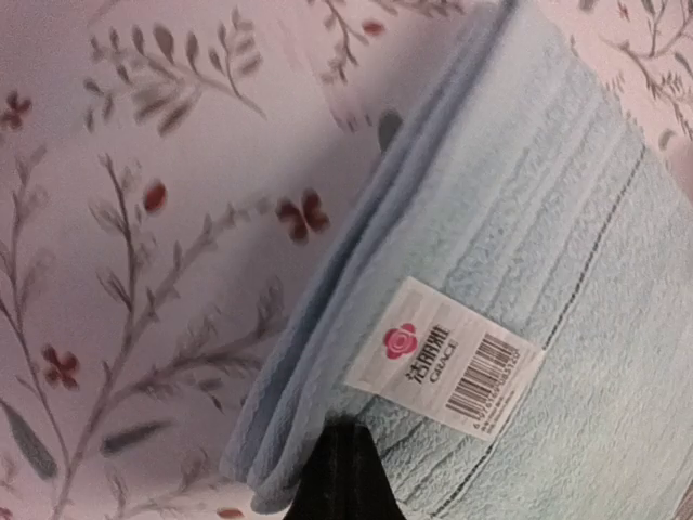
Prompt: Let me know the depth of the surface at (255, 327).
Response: 9.2 centimeters

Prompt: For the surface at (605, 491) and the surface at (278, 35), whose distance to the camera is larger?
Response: the surface at (605, 491)

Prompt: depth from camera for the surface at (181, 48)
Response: 8.1 centimeters

